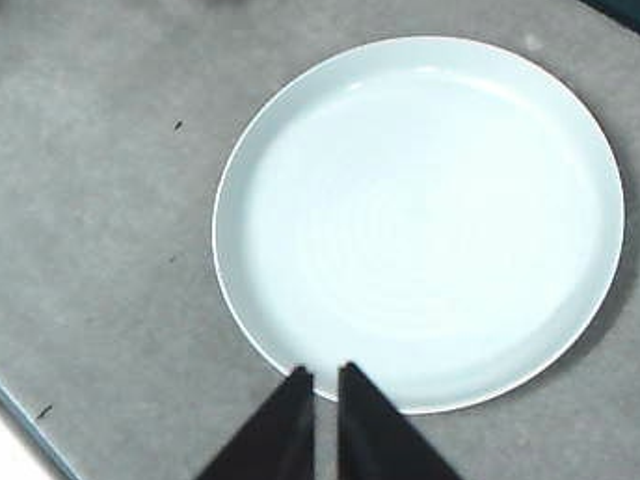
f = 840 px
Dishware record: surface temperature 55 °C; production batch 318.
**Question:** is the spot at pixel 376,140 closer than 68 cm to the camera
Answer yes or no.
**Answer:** Yes.

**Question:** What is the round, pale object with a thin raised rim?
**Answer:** A plate.

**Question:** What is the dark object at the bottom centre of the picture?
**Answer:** It is the pair of tapered fingers of a gripper.

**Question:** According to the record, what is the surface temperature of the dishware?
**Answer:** The recorded surface temperature is 55 °C.

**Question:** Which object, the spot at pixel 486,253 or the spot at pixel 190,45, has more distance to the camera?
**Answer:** The spot at pixel 190,45.

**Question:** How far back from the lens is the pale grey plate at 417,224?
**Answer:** 39.0 cm.

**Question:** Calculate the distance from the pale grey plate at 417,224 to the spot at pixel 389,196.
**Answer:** 2.0 cm.

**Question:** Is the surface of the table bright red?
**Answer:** No, it is grey.

